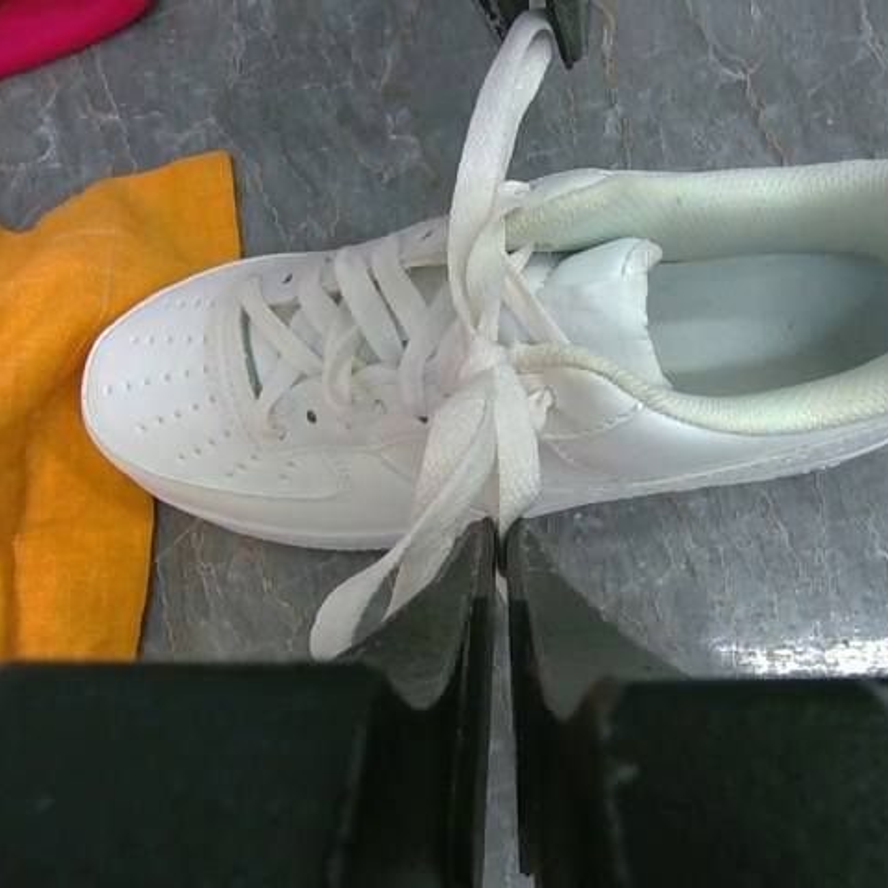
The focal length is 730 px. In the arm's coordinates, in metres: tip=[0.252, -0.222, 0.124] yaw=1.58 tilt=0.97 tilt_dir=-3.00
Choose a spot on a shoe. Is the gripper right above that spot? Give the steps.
Shoe: pixel (587, 337)
Where the gripper would land: (567, 523)
Offset right in the image ≈ 0.016 m
Offset up in the image ≈ 0.044 m
Image right, in the arm's axes = (cos(yaw), sin(yaw)) = (cos(1.58), sin(1.58)) = (-0.009, 1.000)
Image up, in the arm's axes = (-sin(yaw), cos(yaw)) = (-1.000, -0.009)
Move = offset right * image right + offset up * image up = 0.016 * (-0.009, 1.000) + 0.044 * (-1.000, -0.009) = (-0.044, 0.016) m
New position = tip + move = (0.252, -0.222) + (-0.044, 0.016) = (0.208, -0.206) m
Length of the move = sqrt((-0.044)^2 + 0.016^2) = 0.047 m
Lined up (within 0.02 m)? 0.047 >= 0.02, so no
